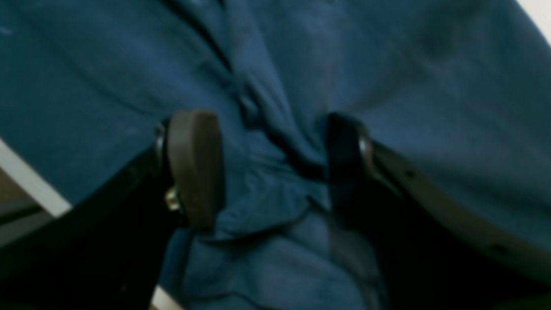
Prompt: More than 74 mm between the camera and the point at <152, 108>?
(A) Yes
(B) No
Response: A

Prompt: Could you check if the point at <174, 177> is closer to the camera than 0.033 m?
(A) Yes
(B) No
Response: B

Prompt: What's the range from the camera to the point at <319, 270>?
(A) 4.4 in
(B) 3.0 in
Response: A

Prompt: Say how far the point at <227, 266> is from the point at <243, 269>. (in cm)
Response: 0.7 cm.

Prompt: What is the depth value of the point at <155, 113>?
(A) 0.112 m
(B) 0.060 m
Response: A

